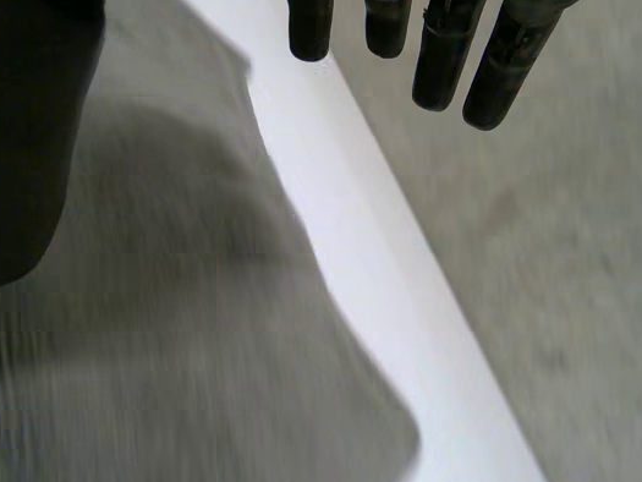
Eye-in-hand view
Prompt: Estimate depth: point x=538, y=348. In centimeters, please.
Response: 57.6

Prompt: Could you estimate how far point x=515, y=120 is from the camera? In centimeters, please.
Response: 59.9

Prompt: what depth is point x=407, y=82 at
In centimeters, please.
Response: 66.8

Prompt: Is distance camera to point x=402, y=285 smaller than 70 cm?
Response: Yes.

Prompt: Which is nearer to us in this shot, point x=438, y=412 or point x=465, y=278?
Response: point x=438, y=412

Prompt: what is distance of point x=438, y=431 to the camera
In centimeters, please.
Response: 42.0

